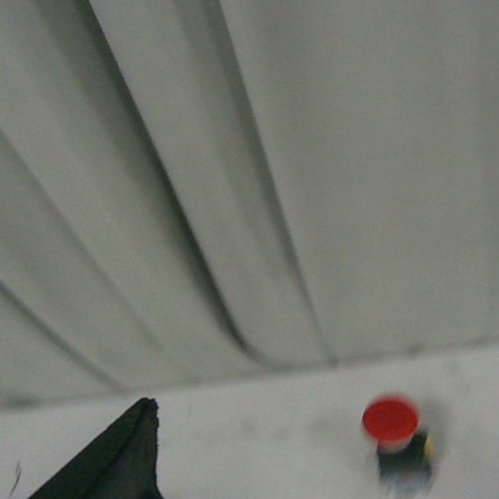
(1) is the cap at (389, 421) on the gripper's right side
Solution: yes
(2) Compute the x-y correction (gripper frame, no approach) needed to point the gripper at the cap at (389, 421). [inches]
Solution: right: 1.8, down: 7.3
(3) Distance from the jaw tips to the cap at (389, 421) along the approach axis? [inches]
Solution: 7.1
